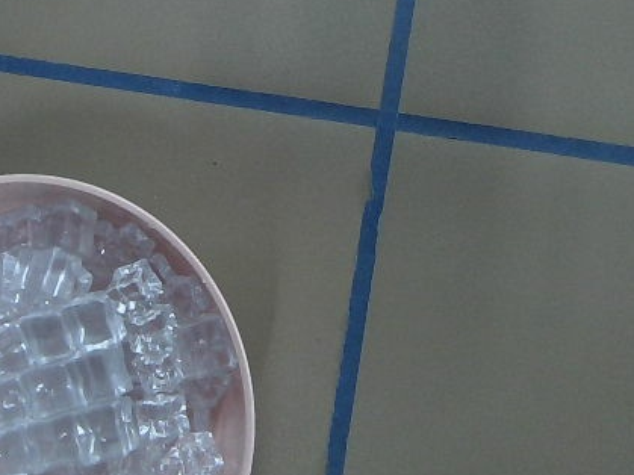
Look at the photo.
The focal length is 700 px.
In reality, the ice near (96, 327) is 2.3cm wide.
